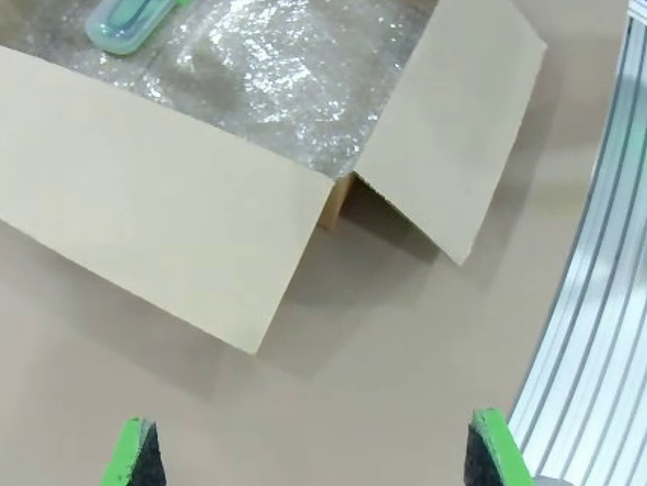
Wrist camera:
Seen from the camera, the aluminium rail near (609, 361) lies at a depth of 0.574 meters.
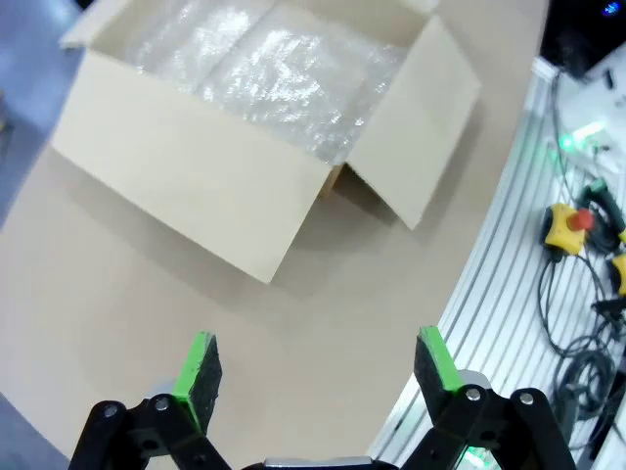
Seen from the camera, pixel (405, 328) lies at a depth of 0.403 meters.
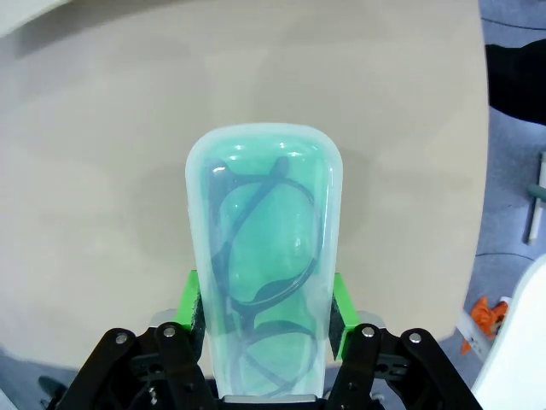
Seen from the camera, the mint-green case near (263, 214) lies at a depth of 0.113 meters.
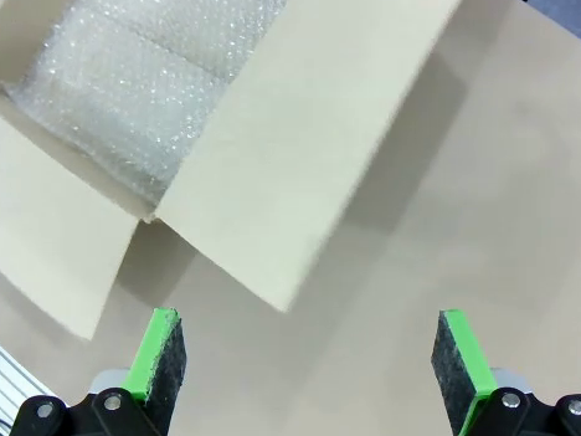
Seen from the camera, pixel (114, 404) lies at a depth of 0.091 meters.
